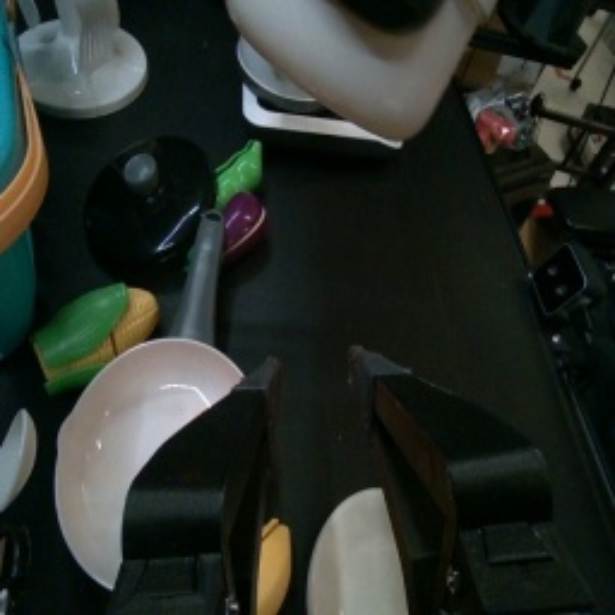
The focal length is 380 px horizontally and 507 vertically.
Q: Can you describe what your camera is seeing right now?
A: Your black gripper is open above a dark table holding a light-coloured frying pan with a grey handle, a dark lid, toy vegetables such as corn, and other kitchen items.
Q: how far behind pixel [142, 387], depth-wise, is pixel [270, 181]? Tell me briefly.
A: That's about 0.148 meters.
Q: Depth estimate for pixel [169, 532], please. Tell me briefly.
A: Roughly 0.069 meters.
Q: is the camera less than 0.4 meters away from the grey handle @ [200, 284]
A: Yes
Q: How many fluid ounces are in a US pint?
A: 16 fluid ounces
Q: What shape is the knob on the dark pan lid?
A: Round
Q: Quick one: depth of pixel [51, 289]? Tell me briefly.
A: About 0.297 meters from the camera.
